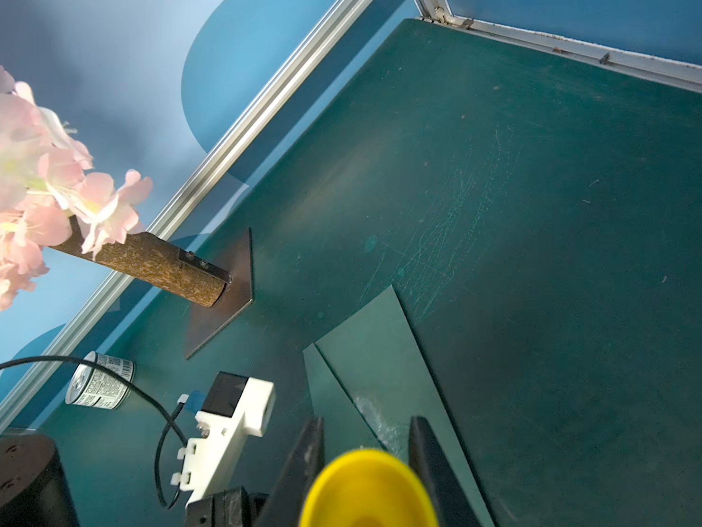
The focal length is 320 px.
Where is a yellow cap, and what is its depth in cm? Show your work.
Location: (348, 523)
Edges: (304, 504), (431, 504)
Size in pixels = 431 - 304 = 127 px
Actual size ≈ 2.6 cm
Depth = focal length × actual size / size in pixels = 320 × 2.6 / 127 = 6.6 cm
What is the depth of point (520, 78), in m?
0.31
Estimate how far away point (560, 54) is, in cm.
30.4
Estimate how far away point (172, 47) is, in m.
0.49
